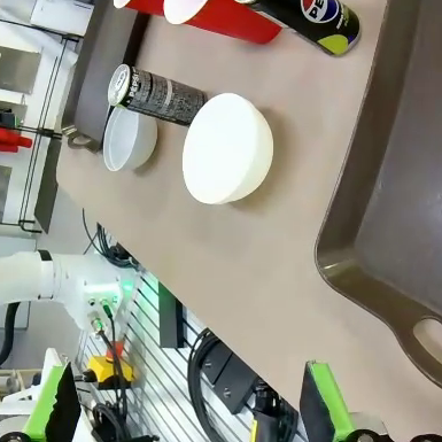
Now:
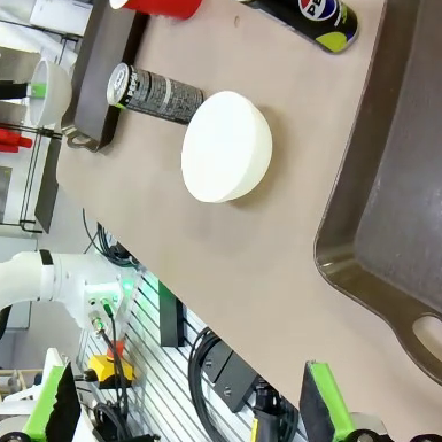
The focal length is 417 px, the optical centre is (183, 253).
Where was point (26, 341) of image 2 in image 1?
[25, 341]
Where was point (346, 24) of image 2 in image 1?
[347, 27]
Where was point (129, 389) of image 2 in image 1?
[128, 390]
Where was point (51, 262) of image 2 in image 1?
[50, 260]
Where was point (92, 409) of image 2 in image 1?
[91, 409]
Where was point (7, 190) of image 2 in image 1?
[6, 189]
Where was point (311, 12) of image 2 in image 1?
[313, 14]
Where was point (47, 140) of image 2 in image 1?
[47, 140]
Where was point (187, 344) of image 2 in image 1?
[187, 346]
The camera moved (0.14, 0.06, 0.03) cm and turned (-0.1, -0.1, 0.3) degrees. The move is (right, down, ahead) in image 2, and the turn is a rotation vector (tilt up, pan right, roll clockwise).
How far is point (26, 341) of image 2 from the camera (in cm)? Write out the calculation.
Match in image 1: (25, 341)
Lens distortion: too large to triangulate
Depth ~ 492.2 cm
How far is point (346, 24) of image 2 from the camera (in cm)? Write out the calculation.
Match in image 1: (347, 27)
Lens distortion: too large to triangulate
Depth ~ 30.7 cm
